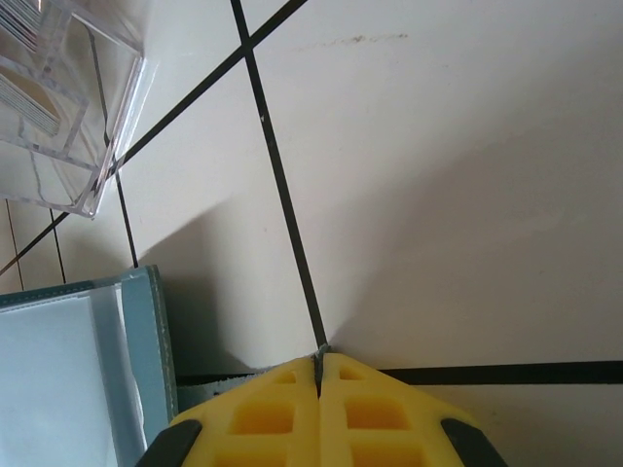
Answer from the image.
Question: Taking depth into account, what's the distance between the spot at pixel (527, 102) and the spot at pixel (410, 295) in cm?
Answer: 4.6 centimeters

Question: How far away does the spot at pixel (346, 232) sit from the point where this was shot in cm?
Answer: 9.9 centimeters

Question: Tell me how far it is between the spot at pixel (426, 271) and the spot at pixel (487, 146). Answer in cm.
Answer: 2.9 centimeters

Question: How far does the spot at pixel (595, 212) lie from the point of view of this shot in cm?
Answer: 6.5 centimeters

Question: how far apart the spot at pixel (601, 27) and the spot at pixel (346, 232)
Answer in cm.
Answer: 6.2 centimeters

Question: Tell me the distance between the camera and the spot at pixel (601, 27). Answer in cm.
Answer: 6.2 centimeters

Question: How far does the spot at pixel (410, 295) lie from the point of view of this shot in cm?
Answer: 8.9 centimeters

